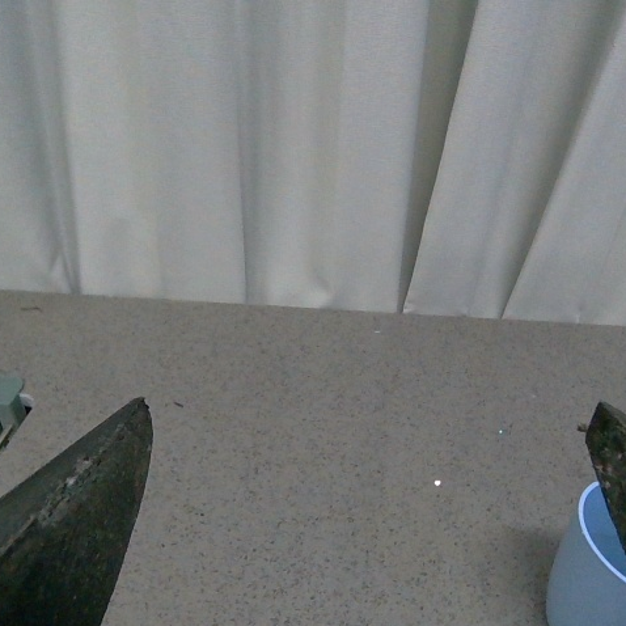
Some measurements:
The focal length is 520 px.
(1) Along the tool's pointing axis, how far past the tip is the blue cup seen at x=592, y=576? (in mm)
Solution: 98 millimetres
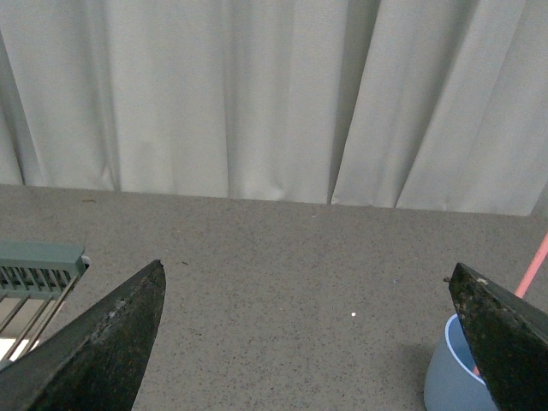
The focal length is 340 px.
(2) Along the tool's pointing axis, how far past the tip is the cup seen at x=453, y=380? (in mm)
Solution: 98 millimetres
